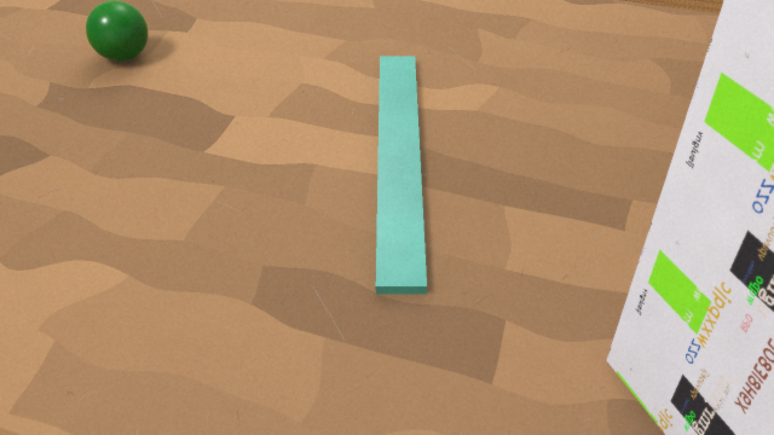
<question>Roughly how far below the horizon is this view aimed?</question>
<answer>42 deg</answer>
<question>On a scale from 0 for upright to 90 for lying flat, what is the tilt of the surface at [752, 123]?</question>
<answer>0 deg</answer>
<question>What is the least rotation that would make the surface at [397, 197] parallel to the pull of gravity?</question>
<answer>90 deg</answer>
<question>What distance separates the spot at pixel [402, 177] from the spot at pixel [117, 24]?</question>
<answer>9.5 in</answer>
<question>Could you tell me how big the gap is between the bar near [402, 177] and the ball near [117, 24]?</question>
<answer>6.7 in</answer>
